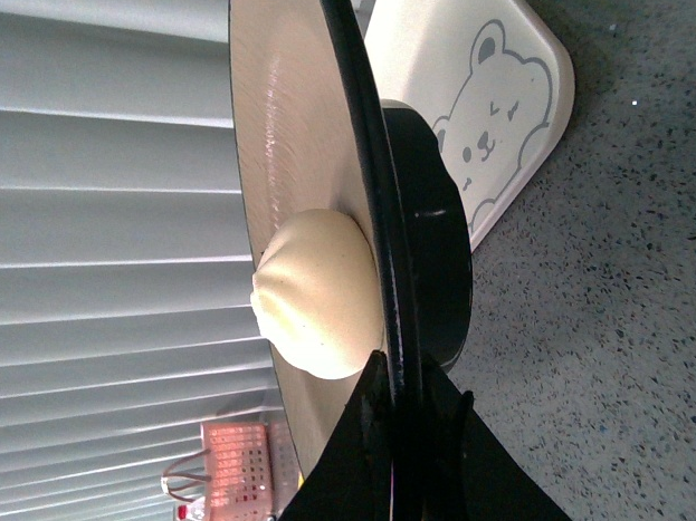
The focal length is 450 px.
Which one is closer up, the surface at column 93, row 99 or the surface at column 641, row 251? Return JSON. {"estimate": "surface at column 641, row 251"}
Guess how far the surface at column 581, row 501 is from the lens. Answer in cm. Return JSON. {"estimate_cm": 19.2}
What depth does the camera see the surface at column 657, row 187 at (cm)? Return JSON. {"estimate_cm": 15.9}
